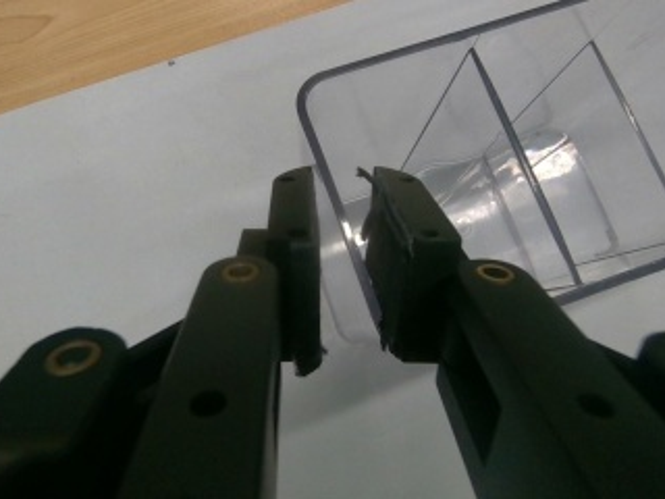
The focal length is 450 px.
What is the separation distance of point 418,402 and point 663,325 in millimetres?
108

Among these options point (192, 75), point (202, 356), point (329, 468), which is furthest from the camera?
point (192, 75)

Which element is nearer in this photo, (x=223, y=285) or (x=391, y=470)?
(x=223, y=285)

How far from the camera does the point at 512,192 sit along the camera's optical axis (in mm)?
203

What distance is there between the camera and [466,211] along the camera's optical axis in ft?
0.66

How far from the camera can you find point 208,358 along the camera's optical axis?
60 millimetres

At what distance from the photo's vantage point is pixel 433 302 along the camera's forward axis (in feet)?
0.29

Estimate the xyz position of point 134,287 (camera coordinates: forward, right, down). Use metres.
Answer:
(0.182, -0.082, 0.016)

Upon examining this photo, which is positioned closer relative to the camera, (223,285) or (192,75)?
(223,285)

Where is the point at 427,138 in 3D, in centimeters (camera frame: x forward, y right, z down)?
(20.8, 4.3, -5.1)

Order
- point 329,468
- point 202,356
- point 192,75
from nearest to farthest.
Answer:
point 202,356 < point 329,468 < point 192,75

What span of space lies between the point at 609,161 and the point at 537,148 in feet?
0.11

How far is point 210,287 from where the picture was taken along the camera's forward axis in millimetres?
77

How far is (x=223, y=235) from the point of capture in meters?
0.19

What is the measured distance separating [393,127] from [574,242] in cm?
9.3

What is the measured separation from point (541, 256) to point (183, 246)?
15.2cm

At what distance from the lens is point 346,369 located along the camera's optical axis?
0.18 m

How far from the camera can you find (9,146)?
7.45 inches

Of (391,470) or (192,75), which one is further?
(192,75)

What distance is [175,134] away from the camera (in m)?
0.20

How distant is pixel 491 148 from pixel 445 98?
0.03 metres

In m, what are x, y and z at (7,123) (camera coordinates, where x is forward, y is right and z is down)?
(0.191, -0.145, -0.056)

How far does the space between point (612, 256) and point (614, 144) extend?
0.05m
